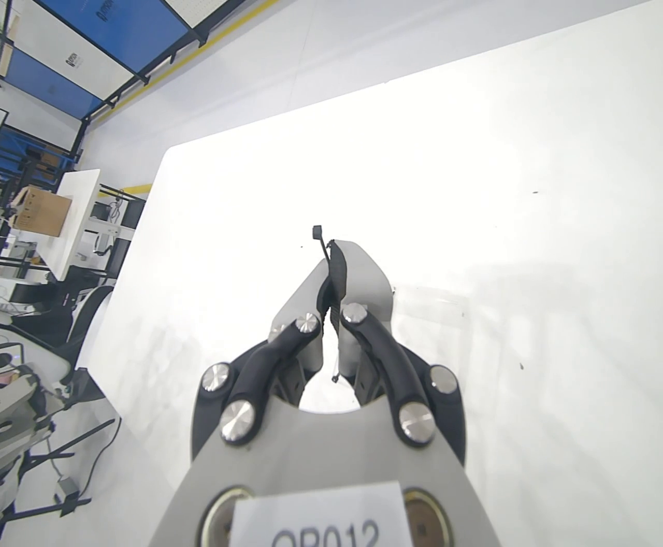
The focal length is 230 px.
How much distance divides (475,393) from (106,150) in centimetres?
411.5

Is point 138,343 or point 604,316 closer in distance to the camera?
point 604,316

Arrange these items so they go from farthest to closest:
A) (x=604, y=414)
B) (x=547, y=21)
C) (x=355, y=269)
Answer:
1. (x=547, y=21)
2. (x=604, y=414)
3. (x=355, y=269)

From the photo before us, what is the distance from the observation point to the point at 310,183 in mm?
327

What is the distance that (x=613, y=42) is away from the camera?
190mm

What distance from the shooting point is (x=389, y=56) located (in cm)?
110.9

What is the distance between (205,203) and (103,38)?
3145 millimetres

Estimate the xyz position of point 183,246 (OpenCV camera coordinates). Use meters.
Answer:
(-0.326, -0.018, 0.454)

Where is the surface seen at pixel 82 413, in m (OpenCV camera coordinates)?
(-2.109, 1.245, 1.806)

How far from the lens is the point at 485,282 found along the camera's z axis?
19.9 centimetres

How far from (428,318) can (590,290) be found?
116 mm

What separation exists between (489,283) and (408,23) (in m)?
1.439

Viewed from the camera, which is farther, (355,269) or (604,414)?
(604,414)

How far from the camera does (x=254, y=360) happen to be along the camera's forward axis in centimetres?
7.2

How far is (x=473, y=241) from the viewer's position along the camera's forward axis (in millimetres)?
212

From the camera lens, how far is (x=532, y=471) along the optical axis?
0.157 meters

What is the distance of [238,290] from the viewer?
14.11 inches

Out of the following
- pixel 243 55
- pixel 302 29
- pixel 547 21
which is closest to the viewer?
pixel 547 21

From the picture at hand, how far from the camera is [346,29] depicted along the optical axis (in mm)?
1264

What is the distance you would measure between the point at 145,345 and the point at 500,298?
597mm

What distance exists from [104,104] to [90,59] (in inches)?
31.43

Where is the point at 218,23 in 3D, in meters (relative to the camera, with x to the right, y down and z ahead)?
(-1.085, -1.941, 1.921)

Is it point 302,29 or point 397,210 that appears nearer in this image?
point 397,210
